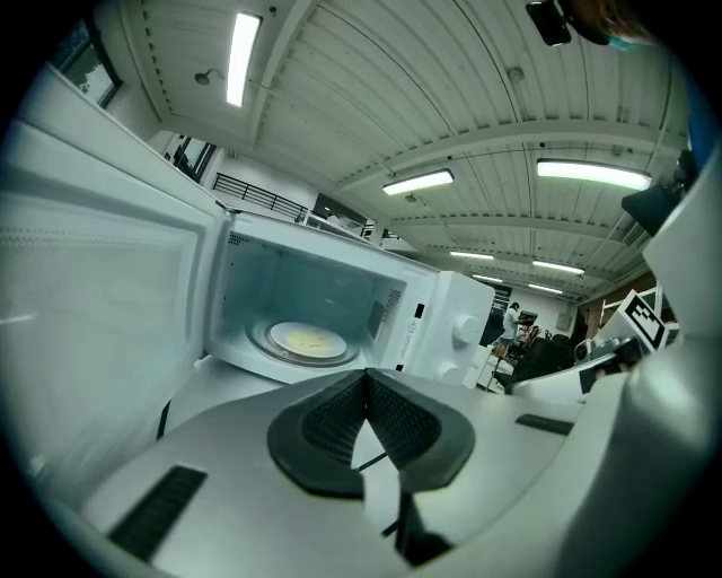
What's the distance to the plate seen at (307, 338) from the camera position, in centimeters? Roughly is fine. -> Around 33 cm.
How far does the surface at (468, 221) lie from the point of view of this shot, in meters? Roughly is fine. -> It's roughly 3.11 m from the lens.
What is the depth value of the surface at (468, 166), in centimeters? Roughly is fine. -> 184 cm, roughly.
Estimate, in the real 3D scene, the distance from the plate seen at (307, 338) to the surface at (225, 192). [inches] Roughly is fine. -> Just about 207 in.
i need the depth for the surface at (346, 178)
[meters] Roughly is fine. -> It's about 3.18 m away.
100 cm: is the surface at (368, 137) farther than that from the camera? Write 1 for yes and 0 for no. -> 1
